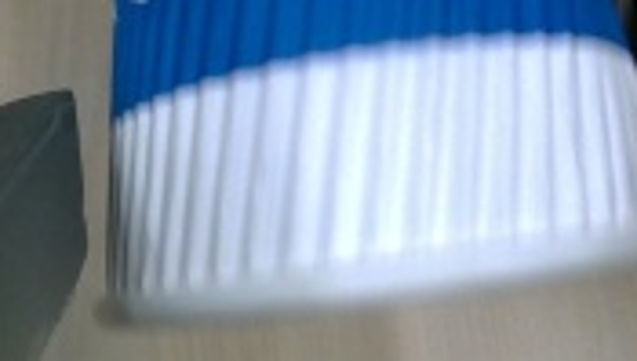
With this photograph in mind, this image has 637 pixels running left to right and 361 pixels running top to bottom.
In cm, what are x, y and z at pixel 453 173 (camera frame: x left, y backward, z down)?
(-1.2, -7.3, -0.1)

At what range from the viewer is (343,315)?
0.632ft

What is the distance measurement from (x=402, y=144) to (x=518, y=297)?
0.13 meters

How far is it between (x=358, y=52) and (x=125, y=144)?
2.6 cm

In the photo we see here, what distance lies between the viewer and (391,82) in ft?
0.24

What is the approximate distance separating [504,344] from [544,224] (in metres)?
0.12

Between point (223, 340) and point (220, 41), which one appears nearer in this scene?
point (220, 41)

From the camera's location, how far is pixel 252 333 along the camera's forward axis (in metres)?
0.19

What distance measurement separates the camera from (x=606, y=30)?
8.6 centimetres

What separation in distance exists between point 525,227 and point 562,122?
0.01 metres

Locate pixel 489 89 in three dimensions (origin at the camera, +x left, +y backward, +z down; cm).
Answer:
(-1.6, -7.6, -0.9)

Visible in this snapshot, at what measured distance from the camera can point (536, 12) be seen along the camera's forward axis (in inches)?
3.16

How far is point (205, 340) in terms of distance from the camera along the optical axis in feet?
0.62

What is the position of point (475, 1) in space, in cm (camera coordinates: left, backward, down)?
(-1.6, -7.8, -1.8)

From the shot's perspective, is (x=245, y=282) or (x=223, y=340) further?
(x=223, y=340)

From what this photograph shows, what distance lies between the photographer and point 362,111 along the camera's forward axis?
0.07 metres

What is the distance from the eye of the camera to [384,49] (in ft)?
0.25

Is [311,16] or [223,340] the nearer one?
[311,16]

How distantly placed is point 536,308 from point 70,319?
0.11 m

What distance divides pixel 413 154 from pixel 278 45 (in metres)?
0.02

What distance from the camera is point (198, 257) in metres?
0.08
